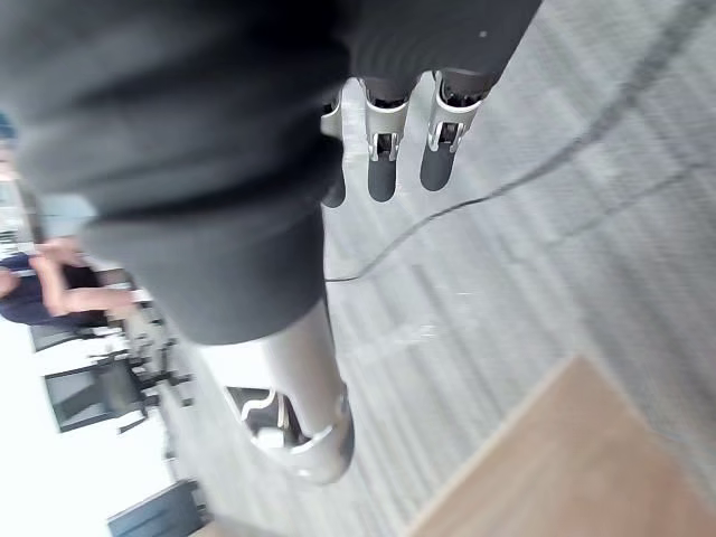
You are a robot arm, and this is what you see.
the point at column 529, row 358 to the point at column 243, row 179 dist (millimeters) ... 733
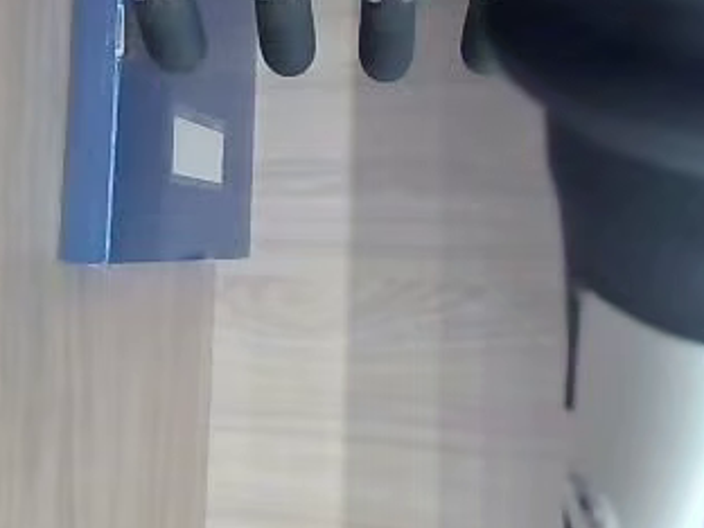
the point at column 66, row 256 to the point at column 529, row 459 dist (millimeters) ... 372
